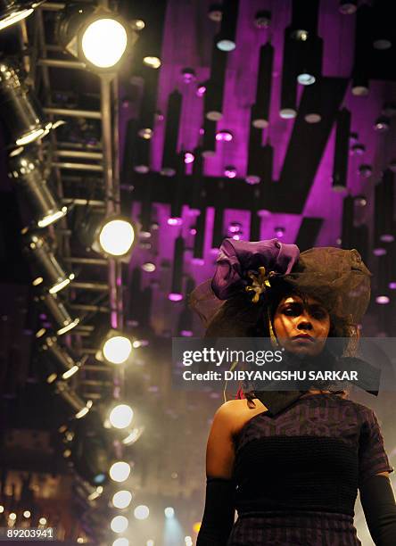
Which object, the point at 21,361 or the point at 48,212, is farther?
the point at 21,361

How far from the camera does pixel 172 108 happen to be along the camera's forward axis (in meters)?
4.37

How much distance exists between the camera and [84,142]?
3770mm

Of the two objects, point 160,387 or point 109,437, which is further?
point 160,387

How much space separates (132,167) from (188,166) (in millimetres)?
1263

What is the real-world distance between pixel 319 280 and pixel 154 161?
15.6 ft

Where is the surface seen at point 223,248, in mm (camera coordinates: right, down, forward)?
(44, -43, 1402)

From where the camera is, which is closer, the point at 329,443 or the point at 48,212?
the point at 329,443

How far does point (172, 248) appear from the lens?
23.2ft

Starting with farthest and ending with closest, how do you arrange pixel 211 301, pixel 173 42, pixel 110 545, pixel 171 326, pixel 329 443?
pixel 110 545, pixel 171 326, pixel 173 42, pixel 211 301, pixel 329 443

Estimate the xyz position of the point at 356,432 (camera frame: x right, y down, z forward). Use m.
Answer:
(0.24, 0.24, 1.22)

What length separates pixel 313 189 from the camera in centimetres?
607

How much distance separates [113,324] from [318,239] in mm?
2311

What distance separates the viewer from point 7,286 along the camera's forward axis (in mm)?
7367

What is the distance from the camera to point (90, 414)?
273 inches

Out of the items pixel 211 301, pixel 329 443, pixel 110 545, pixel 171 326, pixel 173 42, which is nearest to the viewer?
pixel 329 443

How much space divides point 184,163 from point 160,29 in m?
1.69

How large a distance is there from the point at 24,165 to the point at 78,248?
2189 mm

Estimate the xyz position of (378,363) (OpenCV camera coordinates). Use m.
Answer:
(0.31, 0.15, 1.37)

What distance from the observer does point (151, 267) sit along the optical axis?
638cm

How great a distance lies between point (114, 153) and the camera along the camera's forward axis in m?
3.72

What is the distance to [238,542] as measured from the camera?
117cm

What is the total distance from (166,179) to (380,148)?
1545 millimetres
